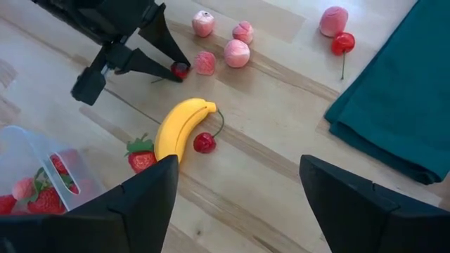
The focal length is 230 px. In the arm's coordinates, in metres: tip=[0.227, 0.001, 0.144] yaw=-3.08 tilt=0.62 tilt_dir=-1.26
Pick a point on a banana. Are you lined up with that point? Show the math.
Banana: at (181, 128)
Spot straight below the gripper: (258, 174)
Gap right in the picture ≈ -0.083 m
Gap up in the picture ≈ 0.050 m
Picture right, in the arm's axes = (cos(yaw), sin(yaw)) = (cos(-3.08), sin(-3.08)) = (-0.998, -0.062)
Picture up, in the arm's axes = (-sin(yaw), cos(yaw)) = (0.062, -0.998)
Move = gap right · picture right + gap up · picture up = -0.083 · (-0.998, -0.062) + 0.050 · (0.062, -0.998) = (0.086, -0.045) m
New position = tip + move = (0.227, 0.001) + (0.086, -0.045) = (0.313, -0.044) m
Distance to move = √(0.086² + (-0.045)²) = 0.097 m
Lined up (within 0.02 m)? 0.097 ≥ 0.02, so no
